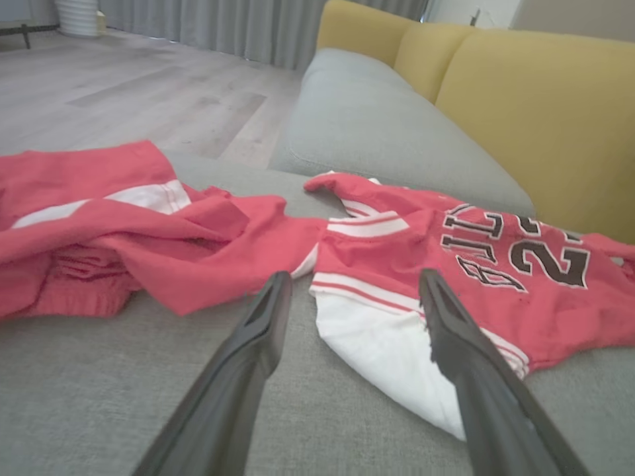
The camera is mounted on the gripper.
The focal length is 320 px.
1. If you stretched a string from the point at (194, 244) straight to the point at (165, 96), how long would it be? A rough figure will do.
1.93 m.
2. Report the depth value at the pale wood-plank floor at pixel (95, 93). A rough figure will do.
1.67 m.
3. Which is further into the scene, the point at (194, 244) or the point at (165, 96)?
The point at (165, 96).
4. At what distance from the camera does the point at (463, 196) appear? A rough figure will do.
0.60 m.
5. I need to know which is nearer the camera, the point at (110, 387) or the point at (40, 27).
The point at (110, 387).
